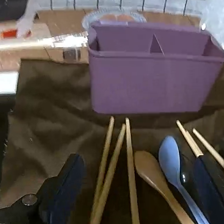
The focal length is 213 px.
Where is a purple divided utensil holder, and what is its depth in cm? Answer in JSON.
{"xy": [154, 71], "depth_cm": 26.3}
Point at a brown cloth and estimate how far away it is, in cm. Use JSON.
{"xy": [53, 117], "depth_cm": 26.9}
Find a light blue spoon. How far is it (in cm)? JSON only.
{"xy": [175, 180], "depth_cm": 22.1}
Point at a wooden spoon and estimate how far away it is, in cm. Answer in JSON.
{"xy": [164, 193], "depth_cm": 21.9}
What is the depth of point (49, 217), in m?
0.065
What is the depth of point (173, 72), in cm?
26.8
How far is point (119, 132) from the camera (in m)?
0.280
